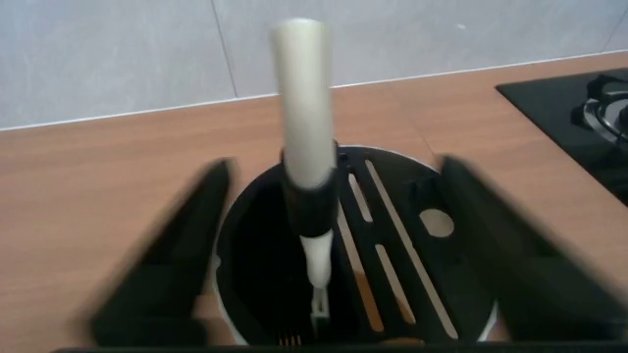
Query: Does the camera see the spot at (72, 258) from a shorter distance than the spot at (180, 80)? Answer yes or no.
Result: Yes
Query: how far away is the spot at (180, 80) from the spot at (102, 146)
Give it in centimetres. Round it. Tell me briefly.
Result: The distance separating the spot at (102, 146) and the spot at (180, 80) is roughly 18 centimeters.
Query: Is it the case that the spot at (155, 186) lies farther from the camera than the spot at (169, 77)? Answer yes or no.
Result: No
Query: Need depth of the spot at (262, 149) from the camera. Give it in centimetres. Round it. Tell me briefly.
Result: In camera coordinates, the spot at (262, 149) has a depth of 54 centimeters.
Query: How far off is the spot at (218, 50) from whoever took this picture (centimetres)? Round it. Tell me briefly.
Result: The spot at (218, 50) is at a depth of 58 centimeters.
